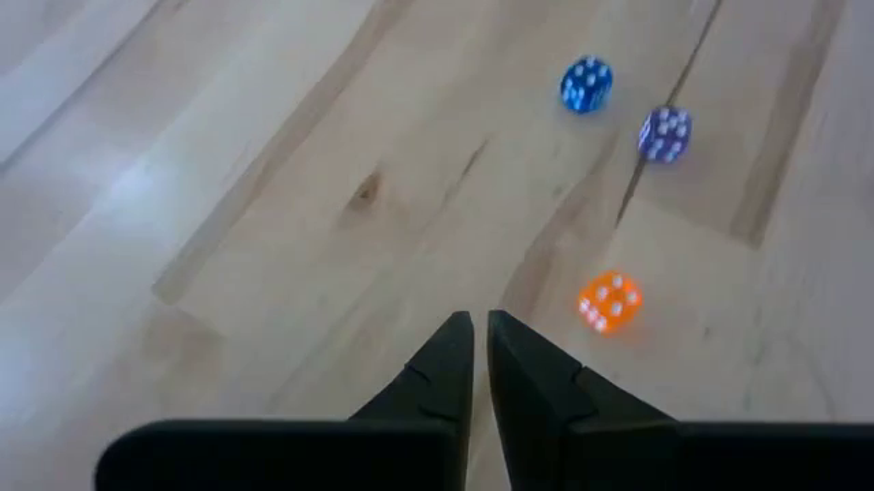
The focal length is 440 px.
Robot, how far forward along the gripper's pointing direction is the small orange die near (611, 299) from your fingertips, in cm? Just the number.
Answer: 2.1
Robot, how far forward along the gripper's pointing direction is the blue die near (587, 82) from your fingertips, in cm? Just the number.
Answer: 7.3
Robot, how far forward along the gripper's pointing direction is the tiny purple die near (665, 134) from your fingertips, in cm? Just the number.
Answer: 5.7
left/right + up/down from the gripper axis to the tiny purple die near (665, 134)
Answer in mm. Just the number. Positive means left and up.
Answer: (-66, 41)
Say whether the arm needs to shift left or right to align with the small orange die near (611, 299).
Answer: right
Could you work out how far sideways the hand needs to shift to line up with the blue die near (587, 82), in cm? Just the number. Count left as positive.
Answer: -4.2
